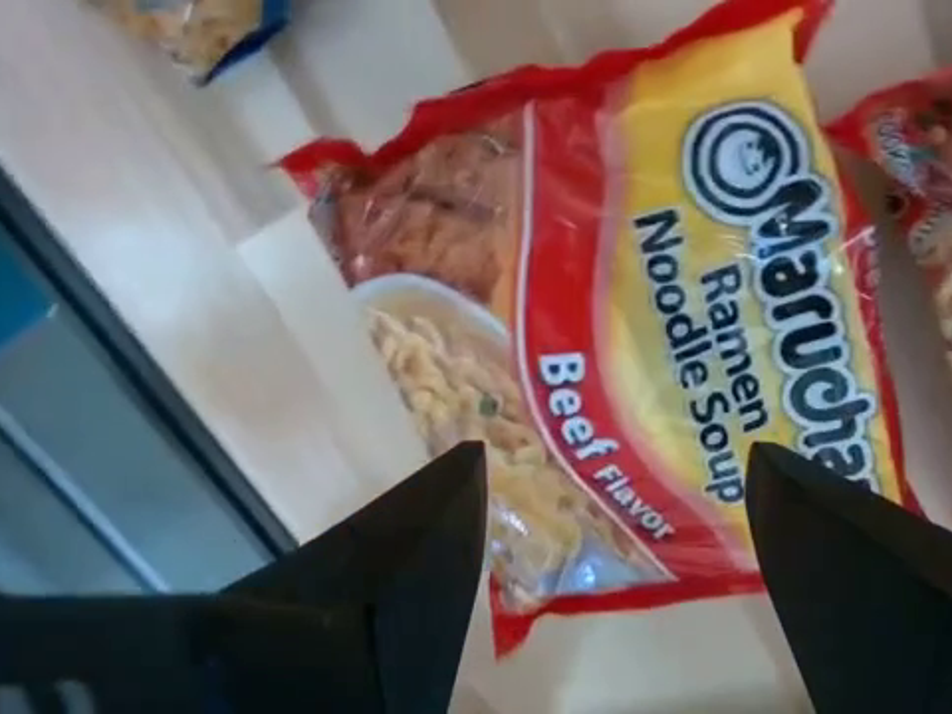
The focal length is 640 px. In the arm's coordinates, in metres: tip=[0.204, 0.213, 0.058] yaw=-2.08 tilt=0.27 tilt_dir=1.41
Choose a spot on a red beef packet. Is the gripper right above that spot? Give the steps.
Red beef packet: pixel (653, 316)
Where the gripper would land: (640, 405)
Gap right in the image: about 0.001 m
Gap up in the image: about 0.019 m
Image right, in the arm's axes = (cos(yaw), sin(yaw)) = (cos(-2.08), sin(-2.08)) = (-0.487, -0.873)
Image up, in the arm's axes = (-sin(yaw), cos(yaw)) = (0.873, -0.487)
Move = gap right * image right + gap up * image up = 0.001 * (-0.487, -0.873) + 0.019 * (0.873, -0.487) = (0.016, -0.010) m
Goal = tip + move = (0.204, 0.213) + (0.016, -0.010) = (0.220, 0.203) m
Distance to move = sqrt(0.016^2 + (-0.010)^2) = 0.019 m
Lined up (within 0.02 m)? 0.019 < 0.02, so yes
